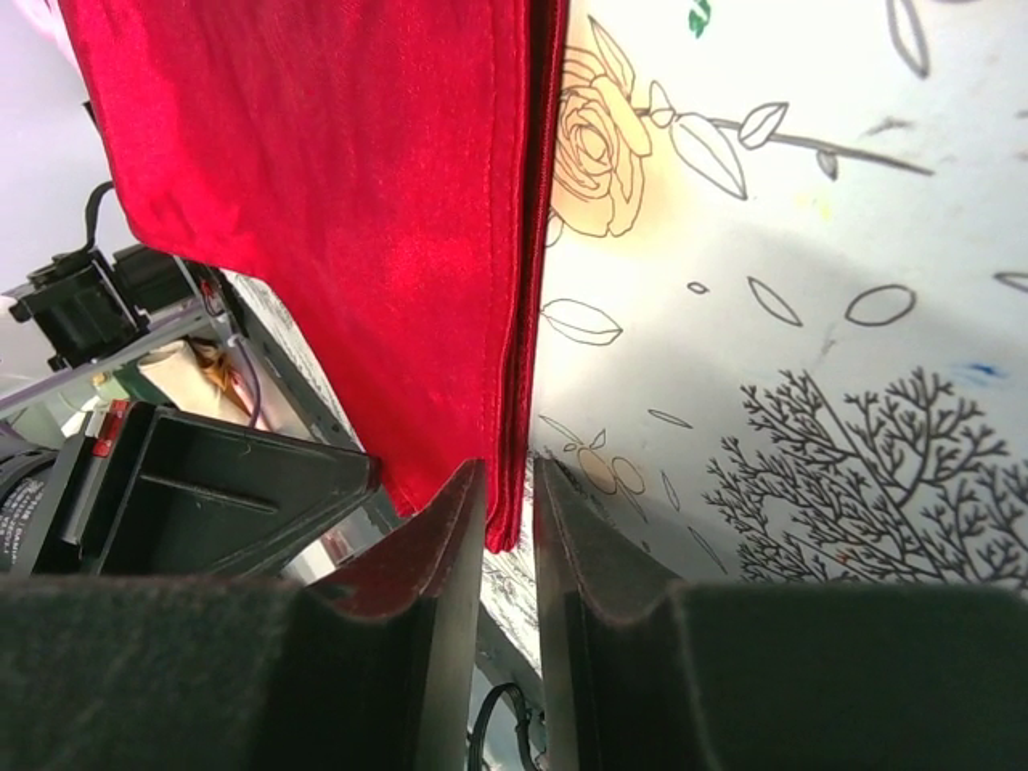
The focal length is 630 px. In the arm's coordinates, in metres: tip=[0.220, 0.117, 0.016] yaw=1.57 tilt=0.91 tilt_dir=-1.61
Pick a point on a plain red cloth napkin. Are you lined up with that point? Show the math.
Plain red cloth napkin: at (347, 153)
Spot straight below the gripper: (519, 466)
Offset right in the image: about -0.065 m
Offset up in the image: about 0.052 m
Image right, in the arm's axes = (cos(yaw), sin(yaw)) = (cos(1.57), sin(1.57)) = (0.001, 1.000)
Image up, in the arm's axes = (-sin(yaw), cos(yaw)) = (-1.000, 0.001)
Move = offset right * image right + offset up * image up = -0.065 * (0.001, 1.000) + 0.052 * (-1.000, 0.001) = (-0.052, -0.065) m
Goal = tip + move = (0.220, 0.117) + (-0.052, -0.065) = (0.168, 0.052) m
Length of the move = sqrt((-0.052)^2 + (-0.065)^2) = 0.083 m
Lined up (within 0.02 m)? 0.083 >= 0.02, so no
